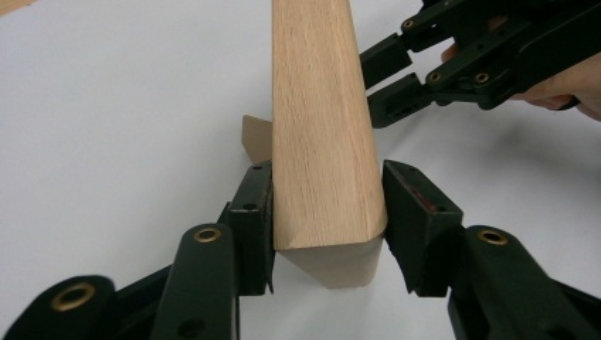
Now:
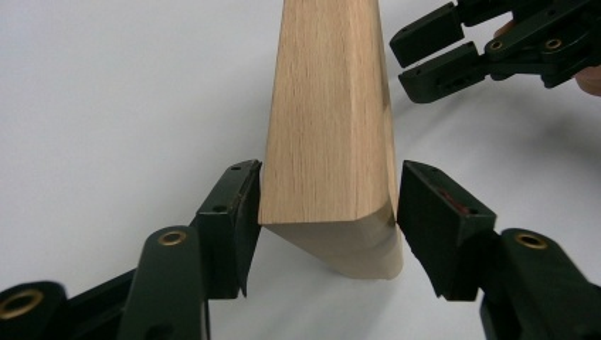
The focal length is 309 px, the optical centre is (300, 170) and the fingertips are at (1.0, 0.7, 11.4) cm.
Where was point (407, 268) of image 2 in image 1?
[380, 272]
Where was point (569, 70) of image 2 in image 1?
[501, 97]
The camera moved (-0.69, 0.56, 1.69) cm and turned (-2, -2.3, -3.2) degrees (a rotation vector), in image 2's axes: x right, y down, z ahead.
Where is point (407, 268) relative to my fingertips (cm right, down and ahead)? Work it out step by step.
In image 1: (380, 272)
Lens distortion: small
With the camera's turn undone = (380, 272) rotated by (2, 2.3, 3.2) degrees = (387, 266)
Disparity in x = 387 - 407 = -20 px
Pixels from centre = 387 - 300 = 87 px
Depth = (focal length * move right - pixels from centre * move ahead) / disparity = (309 * (-0.69) - 87 * 1.69) / (-20) = (-213.21 - 147.03) / (-20) = -360.24 / (-20) = 18.0 cm
Right of the camera = (x - centre x) * depth / focal length = (407 - 300) * 18.0 / 309 = 6.2 cm
Down from the camera = (y - centre y) * depth / focal length = (268 - 170) * 18.0 / 309 = 5.7 cm
Offset = (right, down, depth) - fingertips = (6.2, 5.7, 18.0) - (1.0, 0.7, 11.4) = (5.2, 5.0, 6.6) cm
Between the fingers? no
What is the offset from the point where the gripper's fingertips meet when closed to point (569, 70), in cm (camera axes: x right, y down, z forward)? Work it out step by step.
In image 1: (501, 97)
Lens distortion: small
With the camera's turn undone = (501, 97) rotated by (2, 2.3, 3.2) degrees = (525, 95)
Disparity in x = 525 - 569 = -44 px
Pixels from centre = 525 - 300 = 225 px
Depth = (focal length * move right - pixels from centre * move ahead) / disparity = (309 * (-0.69) - 225 * 1.69) / (-44) = (-213.21 - 380.25) / (-44) = -593.46 / (-44) = 13.5 cm
Right of the camera ~ 11.9 cm
Down from the camera ~ -4.4 cm
Offset = (right, down, depth) - fingertips = (11.9, -4.4, 13.5) - (1.0, 0.7, 11.4) = (10.9, -5.1, 2.1) cm
Between the fingers? no
